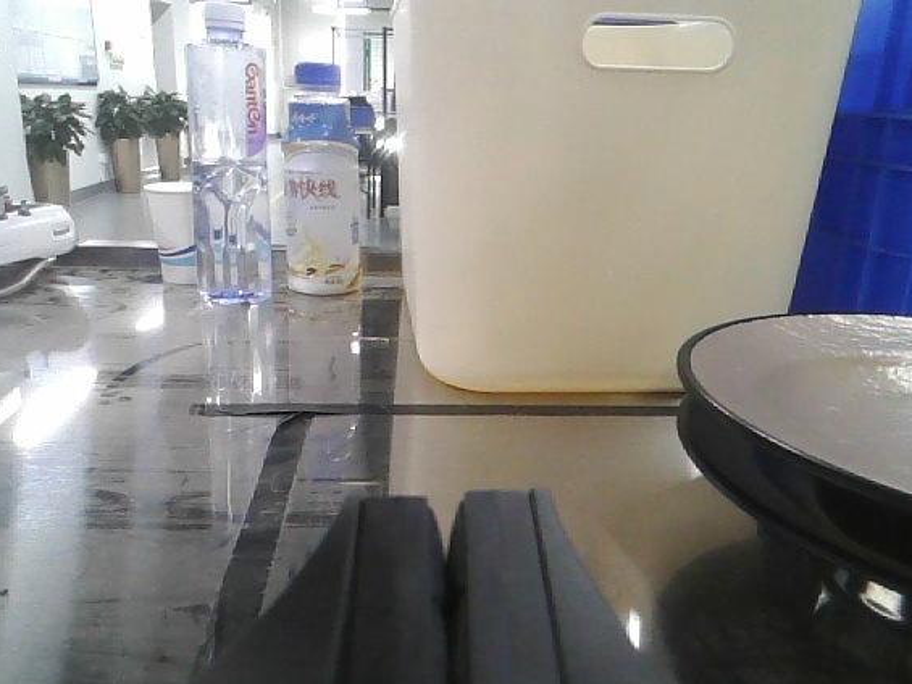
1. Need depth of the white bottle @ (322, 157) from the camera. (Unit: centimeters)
It's about 64.0 cm away.
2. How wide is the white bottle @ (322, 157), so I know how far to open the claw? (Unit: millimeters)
I'd put it at 59 mm.
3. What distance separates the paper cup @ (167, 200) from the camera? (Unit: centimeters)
67.4 cm.
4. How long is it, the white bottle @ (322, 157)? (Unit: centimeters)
I'd put the white bottle @ (322, 157) at 18.5 cm.
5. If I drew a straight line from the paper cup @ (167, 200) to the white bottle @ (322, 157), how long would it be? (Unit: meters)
That's roughly 0.143 m.
